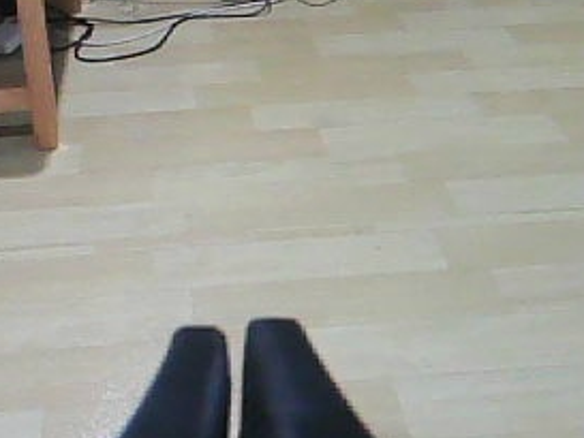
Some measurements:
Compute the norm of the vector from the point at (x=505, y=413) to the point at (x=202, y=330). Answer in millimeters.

The point at (x=505, y=413) and the point at (x=202, y=330) are 1382 millimeters apart.

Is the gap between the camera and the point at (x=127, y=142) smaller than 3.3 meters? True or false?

True.

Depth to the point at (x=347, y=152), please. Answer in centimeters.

The distance from the camera to the point at (x=347, y=152) is 206.3 centimeters.

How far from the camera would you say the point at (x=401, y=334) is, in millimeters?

The camera is separated from the point at (x=401, y=334) by 1582 millimeters.

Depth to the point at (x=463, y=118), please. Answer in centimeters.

Relative to the camera, the point at (x=463, y=118) sits at a depth of 218.6 centimeters.

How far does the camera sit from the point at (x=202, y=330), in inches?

The estimated depth of the point at (x=202, y=330) from the camera is 4.5 inches.

